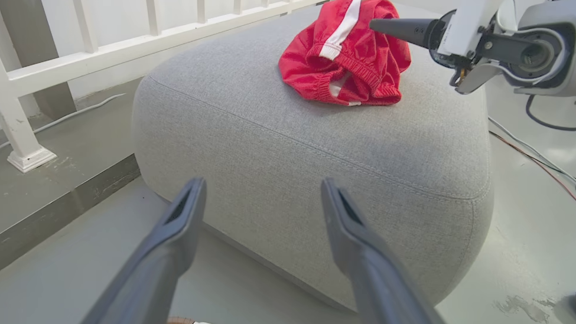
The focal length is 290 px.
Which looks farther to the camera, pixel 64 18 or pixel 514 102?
pixel 514 102

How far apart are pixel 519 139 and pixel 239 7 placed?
119.9 centimetres

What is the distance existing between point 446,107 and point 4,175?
80.8 cm

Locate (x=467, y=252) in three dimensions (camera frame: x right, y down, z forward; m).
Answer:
(0.203, 0.104, 0.346)

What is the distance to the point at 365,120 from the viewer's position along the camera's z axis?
14.65 inches

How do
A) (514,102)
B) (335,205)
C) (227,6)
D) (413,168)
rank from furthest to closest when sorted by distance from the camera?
1. (514,102)
2. (227,6)
3. (413,168)
4. (335,205)

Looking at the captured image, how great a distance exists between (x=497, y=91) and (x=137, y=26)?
173.1cm

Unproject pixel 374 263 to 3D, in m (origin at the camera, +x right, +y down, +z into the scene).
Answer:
(0.021, 0.025, 0.073)

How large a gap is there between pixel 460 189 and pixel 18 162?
77.4 cm

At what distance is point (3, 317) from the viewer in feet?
1.26

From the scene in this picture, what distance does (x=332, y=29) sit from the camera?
14.46 inches

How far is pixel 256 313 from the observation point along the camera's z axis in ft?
1.62

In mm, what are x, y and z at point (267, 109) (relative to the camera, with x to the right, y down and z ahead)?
(-27, -68, 378)

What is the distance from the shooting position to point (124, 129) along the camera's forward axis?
0.69 m

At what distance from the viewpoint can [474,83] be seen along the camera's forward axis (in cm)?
27.3

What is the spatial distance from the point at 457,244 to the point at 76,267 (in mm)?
595

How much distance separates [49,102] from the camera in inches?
27.38

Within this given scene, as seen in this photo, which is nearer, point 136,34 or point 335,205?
point 335,205

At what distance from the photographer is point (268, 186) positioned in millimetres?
372

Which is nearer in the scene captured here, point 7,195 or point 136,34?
point 7,195

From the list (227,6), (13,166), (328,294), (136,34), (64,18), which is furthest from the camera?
(227,6)

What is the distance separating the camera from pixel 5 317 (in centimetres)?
38.3

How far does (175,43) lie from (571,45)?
32.28 inches
